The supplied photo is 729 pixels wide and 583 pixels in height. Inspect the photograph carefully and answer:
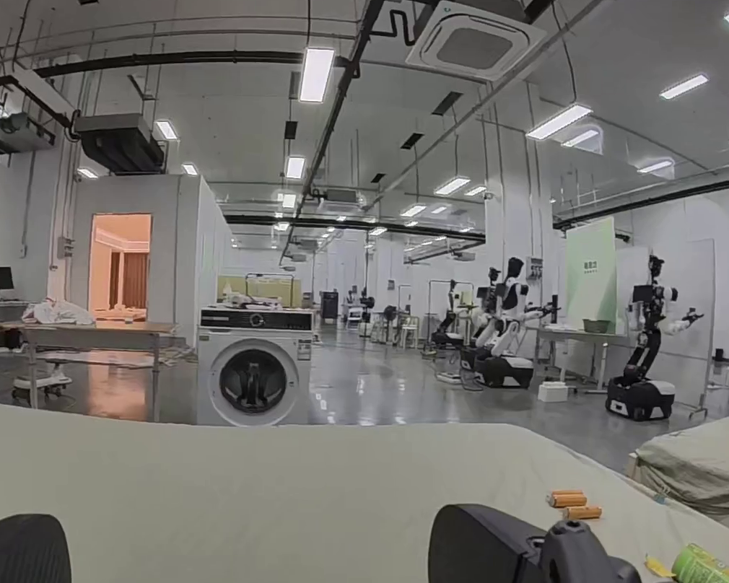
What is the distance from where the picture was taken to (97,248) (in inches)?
254.15

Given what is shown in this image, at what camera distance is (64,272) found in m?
5.688

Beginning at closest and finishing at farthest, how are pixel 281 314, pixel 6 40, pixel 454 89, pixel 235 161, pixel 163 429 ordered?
pixel 163 429 < pixel 281 314 < pixel 6 40 < pixel 454 89 < pixel 235 161

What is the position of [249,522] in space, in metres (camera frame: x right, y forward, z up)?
(-0.152, 0.513, -0.336)

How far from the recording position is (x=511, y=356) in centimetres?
504.4

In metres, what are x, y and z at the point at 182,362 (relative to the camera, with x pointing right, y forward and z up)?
(-2.650, 5.526, -1.041)

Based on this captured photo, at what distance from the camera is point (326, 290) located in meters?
8.350

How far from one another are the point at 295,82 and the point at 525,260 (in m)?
5.439

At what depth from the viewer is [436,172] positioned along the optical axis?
913.2 centimetres

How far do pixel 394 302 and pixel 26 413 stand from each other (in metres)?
7.883

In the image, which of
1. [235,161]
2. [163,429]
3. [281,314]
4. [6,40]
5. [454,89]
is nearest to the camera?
[163,429]

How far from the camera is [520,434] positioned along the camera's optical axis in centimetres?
107.3

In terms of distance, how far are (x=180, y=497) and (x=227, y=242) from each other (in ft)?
26.175

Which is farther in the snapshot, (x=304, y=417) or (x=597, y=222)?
(x=597, y=222)

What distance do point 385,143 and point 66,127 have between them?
6.831 metres

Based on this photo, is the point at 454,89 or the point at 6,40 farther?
the point at 454,89

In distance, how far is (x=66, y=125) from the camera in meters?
4.915

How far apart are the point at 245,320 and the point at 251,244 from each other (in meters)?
6.453

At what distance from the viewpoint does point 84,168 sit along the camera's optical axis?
243.22 inches

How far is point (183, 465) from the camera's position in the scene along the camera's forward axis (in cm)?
68.0

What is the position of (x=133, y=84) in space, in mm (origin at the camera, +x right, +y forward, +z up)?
(-4279, 6605, 4290)

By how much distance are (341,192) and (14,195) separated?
6328mm

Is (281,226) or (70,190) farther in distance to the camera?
(281,226)
